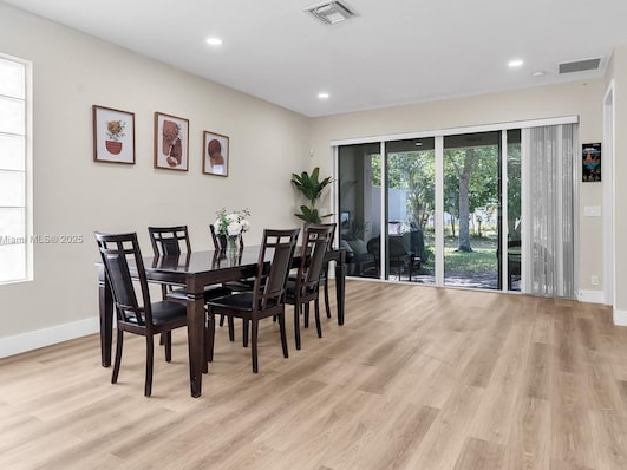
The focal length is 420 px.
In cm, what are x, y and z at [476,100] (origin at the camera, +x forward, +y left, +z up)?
(591, -229, 188)

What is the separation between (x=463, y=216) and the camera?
606 cm

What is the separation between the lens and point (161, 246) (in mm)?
3893

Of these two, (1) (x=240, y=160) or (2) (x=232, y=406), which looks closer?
(2) (x=232, y=406)

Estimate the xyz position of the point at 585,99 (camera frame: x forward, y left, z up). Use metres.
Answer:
(5.22, -3.36, 1.67)

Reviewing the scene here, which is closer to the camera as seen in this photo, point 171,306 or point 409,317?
point 171,306

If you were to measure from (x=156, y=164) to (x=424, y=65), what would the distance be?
125 inches

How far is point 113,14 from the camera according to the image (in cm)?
347

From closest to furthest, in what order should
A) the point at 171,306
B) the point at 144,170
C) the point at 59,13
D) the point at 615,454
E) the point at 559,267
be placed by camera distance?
the point at 615,454 → the point at 171,306 → the point at 59,13 → the point at 144,170 → the point at 559,267

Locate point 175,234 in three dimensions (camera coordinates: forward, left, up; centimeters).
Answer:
(395, 131, 0)

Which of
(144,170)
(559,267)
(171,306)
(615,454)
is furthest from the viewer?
(559,267)

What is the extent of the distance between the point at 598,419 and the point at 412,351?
1349mm

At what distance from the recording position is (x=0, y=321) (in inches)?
127

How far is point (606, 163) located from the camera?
16.4 ft

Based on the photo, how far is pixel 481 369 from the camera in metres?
3.00

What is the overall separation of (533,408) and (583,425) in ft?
0.84

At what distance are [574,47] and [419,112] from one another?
2.32m

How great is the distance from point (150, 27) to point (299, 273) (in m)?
2.55

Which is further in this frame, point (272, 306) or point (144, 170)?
point (144, 170)

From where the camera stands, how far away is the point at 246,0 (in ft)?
10.7

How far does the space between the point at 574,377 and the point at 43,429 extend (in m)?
3.25

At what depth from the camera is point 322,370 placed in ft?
9.76

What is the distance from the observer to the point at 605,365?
3.07 metres
